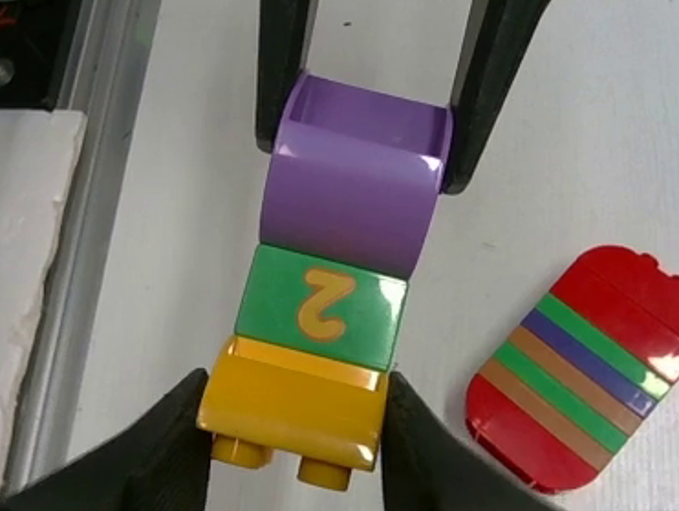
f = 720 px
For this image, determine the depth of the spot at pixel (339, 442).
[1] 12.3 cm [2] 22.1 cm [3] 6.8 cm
1
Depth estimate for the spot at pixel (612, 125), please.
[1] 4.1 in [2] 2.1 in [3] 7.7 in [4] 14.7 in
4
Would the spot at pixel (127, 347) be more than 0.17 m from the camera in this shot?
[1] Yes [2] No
1
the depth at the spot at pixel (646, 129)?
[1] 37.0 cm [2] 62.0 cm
1
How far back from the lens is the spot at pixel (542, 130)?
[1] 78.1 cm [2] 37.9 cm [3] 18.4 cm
2
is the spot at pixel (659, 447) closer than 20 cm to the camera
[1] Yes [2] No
2
